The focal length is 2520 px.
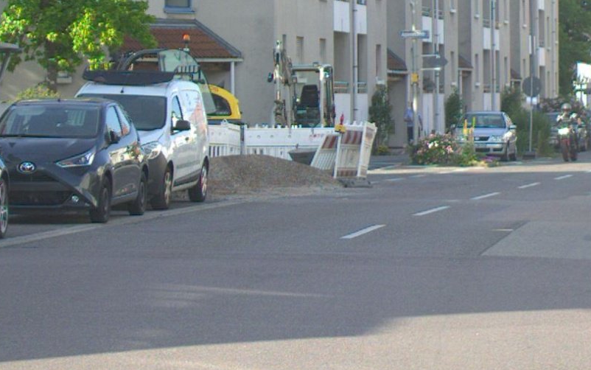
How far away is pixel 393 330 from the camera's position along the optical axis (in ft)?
50.9

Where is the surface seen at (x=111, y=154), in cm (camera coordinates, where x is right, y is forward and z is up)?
(-213, 2923, 36)

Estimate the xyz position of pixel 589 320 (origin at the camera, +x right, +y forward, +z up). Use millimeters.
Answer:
(1890, 16269, -868)

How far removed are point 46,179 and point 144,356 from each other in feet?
49.9

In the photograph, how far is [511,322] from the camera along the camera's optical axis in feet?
52.9

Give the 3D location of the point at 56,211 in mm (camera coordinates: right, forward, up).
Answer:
(-2742, 28953, -309)

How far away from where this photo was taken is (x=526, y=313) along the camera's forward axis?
55.0 ft

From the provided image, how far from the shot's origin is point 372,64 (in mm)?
76414

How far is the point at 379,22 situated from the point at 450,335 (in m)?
62.0

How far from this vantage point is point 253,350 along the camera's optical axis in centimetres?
1415

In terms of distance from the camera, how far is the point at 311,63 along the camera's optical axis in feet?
201

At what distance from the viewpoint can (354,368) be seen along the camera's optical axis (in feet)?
43.4

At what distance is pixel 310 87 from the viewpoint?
61.6 m

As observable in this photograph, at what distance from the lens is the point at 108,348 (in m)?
14.3
